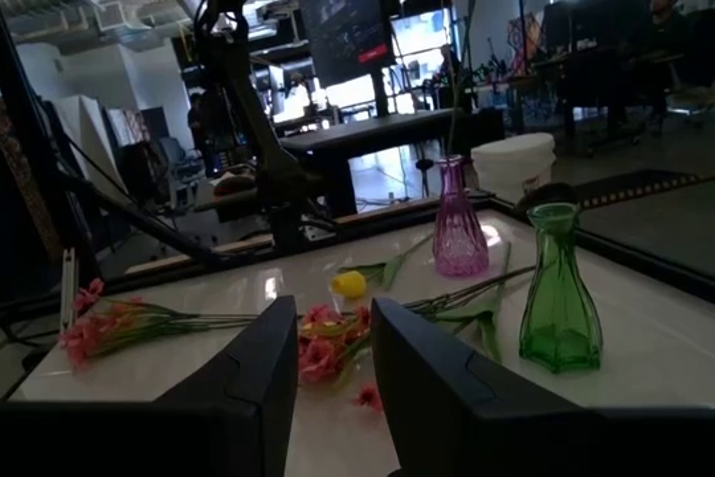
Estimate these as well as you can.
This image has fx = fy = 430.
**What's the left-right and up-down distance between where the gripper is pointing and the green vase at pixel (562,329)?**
8.0 inches right / 5.1 inches down.

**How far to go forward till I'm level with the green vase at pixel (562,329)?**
Approx. 7.9 inches.

